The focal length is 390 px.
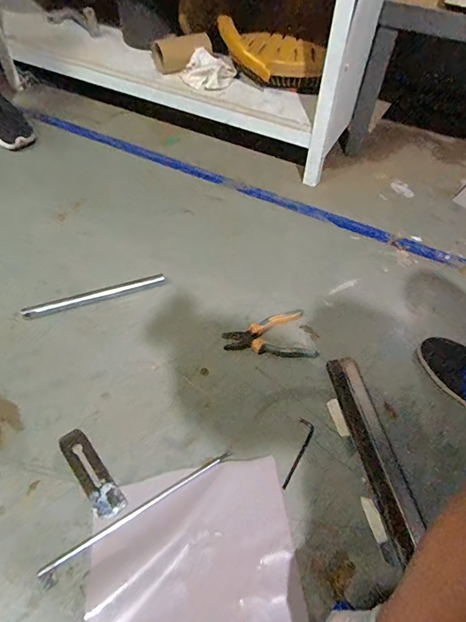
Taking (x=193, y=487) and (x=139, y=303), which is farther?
(x=139, y=303)

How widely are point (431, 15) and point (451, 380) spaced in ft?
2.768

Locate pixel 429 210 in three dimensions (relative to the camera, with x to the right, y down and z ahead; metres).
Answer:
(0.547, -0.278, 1.083)

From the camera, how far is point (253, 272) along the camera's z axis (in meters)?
0.915

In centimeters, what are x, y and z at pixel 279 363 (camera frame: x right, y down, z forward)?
(9.3, 10.5, 77.5)

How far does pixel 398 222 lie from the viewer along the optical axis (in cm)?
106.9

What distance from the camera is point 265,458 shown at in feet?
2.159

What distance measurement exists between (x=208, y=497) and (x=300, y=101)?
102.0 centimetres

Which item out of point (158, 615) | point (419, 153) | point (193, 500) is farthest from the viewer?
point (419, 153)

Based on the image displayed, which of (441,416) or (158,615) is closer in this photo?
(158,615)

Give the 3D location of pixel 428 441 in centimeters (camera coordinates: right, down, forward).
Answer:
(33.1, 22.2, 66.1)

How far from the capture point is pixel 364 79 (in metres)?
1.065

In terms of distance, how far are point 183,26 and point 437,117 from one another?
83.0 centimetres

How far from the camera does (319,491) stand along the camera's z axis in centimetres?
63.5

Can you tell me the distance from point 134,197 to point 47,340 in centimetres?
47.7

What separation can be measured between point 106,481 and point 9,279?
0.525 m

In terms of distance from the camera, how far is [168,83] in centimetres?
116.4

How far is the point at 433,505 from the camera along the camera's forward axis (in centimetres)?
60.2

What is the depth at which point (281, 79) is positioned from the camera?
1.075 metres

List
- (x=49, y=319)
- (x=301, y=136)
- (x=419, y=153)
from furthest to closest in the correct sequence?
(x=419, y=153)
(x=301, y=136)
(x=49, y=319)

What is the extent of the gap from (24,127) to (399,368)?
1246 millimetres

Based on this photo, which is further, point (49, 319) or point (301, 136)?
point (301, 136)

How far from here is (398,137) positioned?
1279mm
